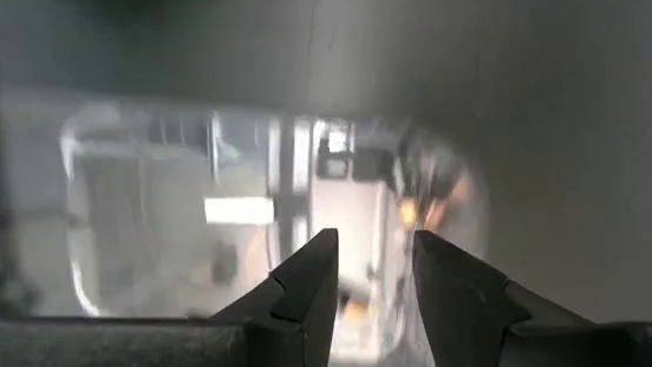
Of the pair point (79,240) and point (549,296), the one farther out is point (79,240).
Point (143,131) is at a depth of 25 cm.
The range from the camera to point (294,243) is 25 cm.
